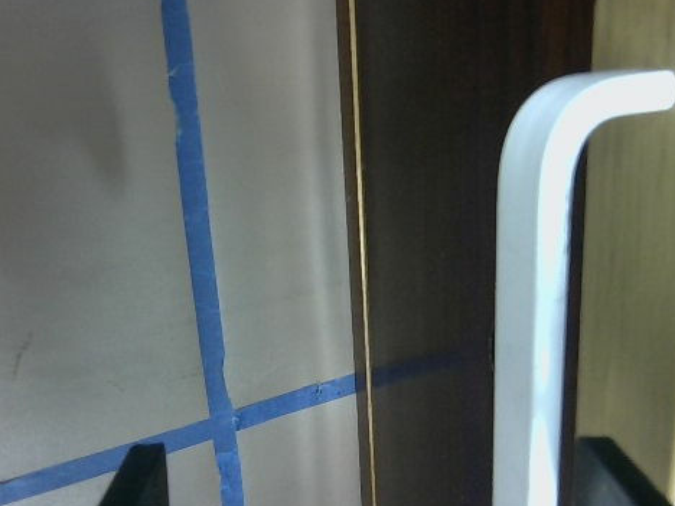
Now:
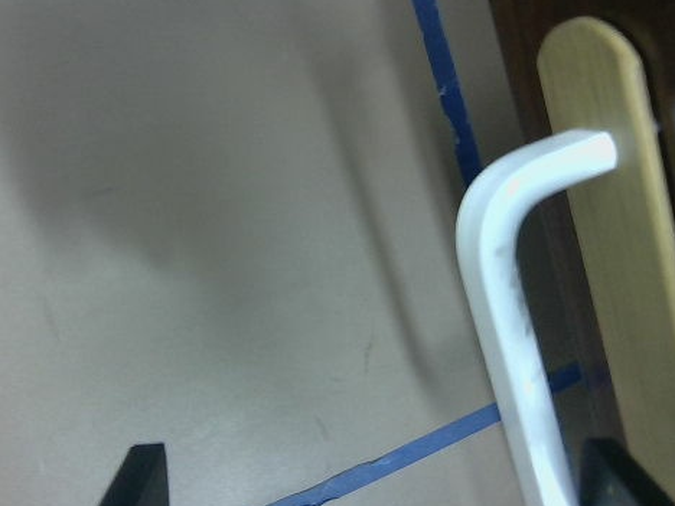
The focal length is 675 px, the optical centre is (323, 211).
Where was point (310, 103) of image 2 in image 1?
[2, 40]
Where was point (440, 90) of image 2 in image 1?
[170, 70]
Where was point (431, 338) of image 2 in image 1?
[106, 348]
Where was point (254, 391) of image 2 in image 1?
out of view
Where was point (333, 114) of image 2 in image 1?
[30, 62]
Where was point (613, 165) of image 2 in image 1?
moved
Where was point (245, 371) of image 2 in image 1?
out of view
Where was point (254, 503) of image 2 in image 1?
out of view
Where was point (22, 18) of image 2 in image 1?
out of view
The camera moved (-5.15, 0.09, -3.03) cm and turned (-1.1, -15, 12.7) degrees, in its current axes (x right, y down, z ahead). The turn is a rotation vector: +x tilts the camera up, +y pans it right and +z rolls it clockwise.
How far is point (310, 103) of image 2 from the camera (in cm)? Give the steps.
In image 1: (2, 40)
Lens distortion: small
With the camera's turn undone = (2, 40) rotated by (1.1, 15, -12.7) degrees = (169, 92)
Disparity in x = 169 - 310 = -141 px
Pixels from centre = 169 - 323 = -154 px
Depth = (focal length × move right - pixels from centre × move ahead) / disparity = (675 × (-5.15) - (-154) × (-3.03)) / (-141) = (-3476.25 - 466.62) / (-141) = -3942.87 / (-141) = 28.0 cm
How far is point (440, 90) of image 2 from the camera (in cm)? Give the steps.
In image 1: (170, 70)
Lens distortion: small
With the camera's turn undone = (170, 70) rotated by (1.1, 15, -12.7) degrees = (320, 78)
Disparity in x = 320 - 440 = -120 px
Pixels from centre = 320 - 323 = -3 px
Depth = (focal length × move right - pixels from centre × move ahead) / disparity = (675 × (-5.15) - (-3) × (-3.03)) / (-120) = (-3476.25 - 9.09) / (-120) = -3485.34 / (-120) = 29.0 cm
